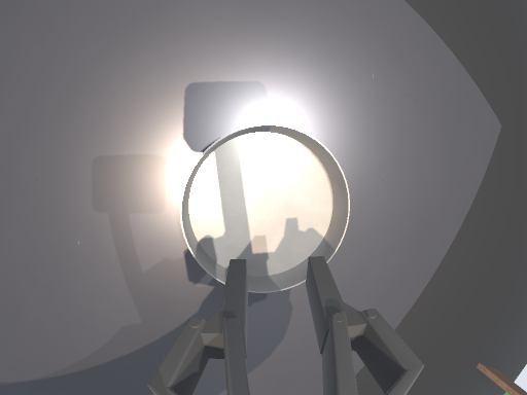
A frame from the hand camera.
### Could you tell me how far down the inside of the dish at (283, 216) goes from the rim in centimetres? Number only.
2

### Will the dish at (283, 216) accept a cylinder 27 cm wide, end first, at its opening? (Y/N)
N

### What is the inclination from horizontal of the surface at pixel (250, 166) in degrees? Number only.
0

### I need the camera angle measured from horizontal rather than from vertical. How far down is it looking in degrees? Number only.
76

